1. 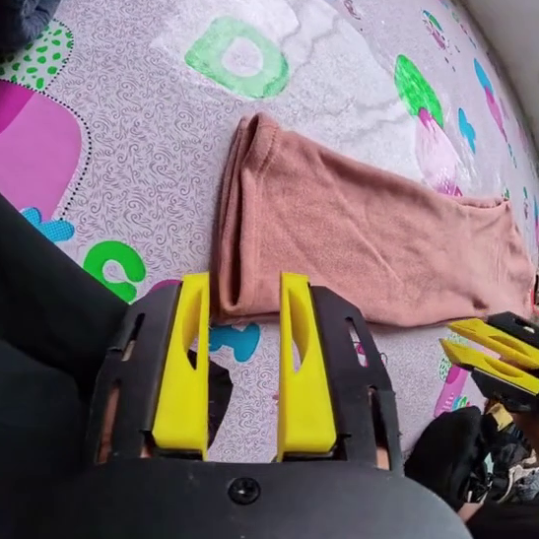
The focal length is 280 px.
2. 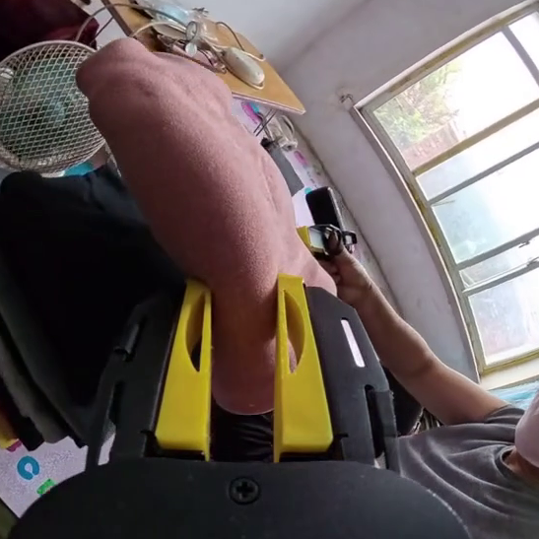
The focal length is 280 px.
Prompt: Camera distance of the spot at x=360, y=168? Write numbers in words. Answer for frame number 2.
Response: Two hundred forty-nine centimetres.

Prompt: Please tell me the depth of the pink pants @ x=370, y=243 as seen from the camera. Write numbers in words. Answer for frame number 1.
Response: Thirty-two centimetres.

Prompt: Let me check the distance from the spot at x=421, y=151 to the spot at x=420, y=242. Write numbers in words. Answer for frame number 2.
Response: Eighty-eight centimetres.

